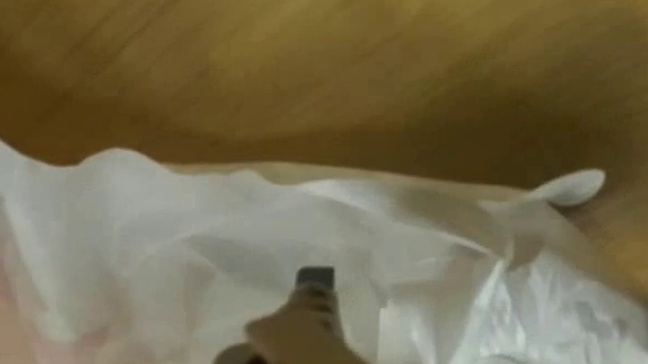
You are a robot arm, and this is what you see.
Relative to the camera, point x=87, y=202 sits at a depth of 8 in.
The distance from the camera to point x=425, y=248 is 8 in.
Of point x=28, y=199 and point x=510, y=40, the one nearer the lens is point x=510, y=40.
The distance separating point x=569, y=234 and point x=28, y=199 is roughly 5 in.
